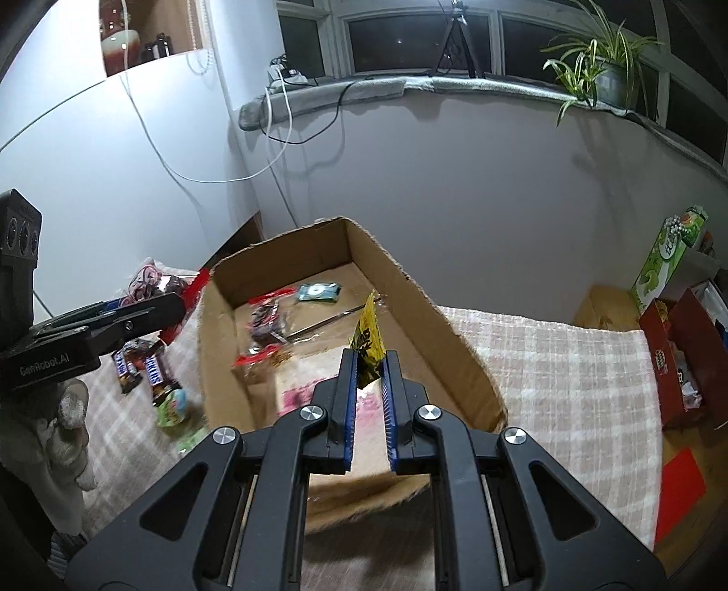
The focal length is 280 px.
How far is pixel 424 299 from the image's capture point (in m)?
0.20

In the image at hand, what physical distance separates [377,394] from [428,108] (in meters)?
0.51

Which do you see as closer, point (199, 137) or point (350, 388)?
point (350, 388)

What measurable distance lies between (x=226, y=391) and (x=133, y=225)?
0.46m

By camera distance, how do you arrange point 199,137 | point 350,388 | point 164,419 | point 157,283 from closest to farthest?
point 350,388 → point 157,283 → point 164,419 → point 199,137

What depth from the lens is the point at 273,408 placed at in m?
0.21

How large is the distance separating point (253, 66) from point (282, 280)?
706 mm

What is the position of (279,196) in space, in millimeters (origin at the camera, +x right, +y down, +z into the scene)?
(-239, -252, 721)

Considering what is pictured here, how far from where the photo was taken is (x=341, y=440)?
0.228ft

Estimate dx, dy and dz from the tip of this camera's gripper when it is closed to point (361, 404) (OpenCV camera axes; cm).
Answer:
(-0.4, 3.8, 3.9)

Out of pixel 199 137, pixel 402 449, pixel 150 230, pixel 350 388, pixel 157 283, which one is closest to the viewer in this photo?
pixel 402 449

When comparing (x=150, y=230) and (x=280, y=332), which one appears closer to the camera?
(x=280, y=332)

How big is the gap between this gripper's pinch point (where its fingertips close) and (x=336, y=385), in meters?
0.04

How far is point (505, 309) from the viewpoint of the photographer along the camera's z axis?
0.72 m

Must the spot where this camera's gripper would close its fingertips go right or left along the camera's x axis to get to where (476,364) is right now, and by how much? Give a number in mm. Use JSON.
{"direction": "right", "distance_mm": 67}

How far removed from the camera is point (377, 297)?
11.19 inches

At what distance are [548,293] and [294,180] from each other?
0.73 meters

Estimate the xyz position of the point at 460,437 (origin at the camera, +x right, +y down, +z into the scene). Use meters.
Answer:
(0.025, 0.040, 0.065)

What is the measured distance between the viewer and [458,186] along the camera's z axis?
542 mm

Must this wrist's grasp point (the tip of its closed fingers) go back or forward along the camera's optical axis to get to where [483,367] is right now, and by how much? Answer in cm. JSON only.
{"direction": "forward", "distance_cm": 2.5}

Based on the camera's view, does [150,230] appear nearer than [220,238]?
Yes

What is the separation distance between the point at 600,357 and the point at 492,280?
0.49 metres

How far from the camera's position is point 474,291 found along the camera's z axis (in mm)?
717

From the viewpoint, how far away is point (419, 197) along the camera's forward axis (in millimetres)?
594

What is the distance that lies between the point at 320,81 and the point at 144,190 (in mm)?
986

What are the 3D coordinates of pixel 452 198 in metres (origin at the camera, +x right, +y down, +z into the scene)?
(0.186, -0.193, 0.567)

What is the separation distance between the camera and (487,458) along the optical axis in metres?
0.06
